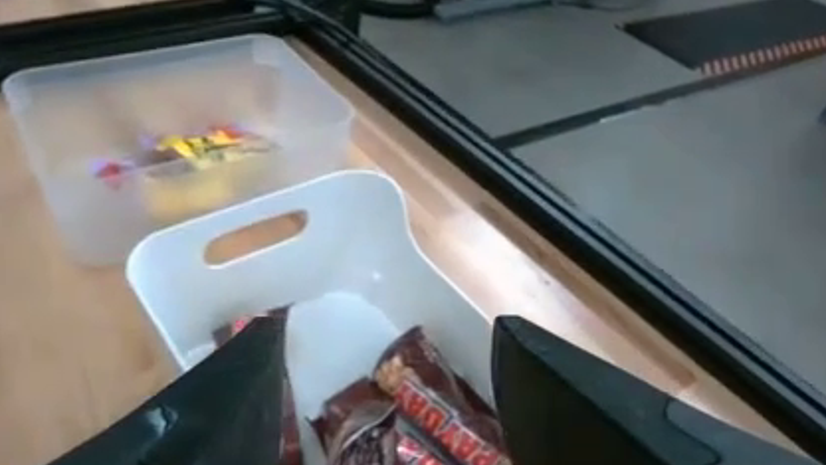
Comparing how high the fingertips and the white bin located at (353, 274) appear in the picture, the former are lower.
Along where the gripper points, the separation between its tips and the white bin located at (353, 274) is 23.5 centimetres.
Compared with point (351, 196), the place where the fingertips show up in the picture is lower.
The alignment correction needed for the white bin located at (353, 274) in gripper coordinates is 0.6 centimetres left and 8.8 centimetres down.
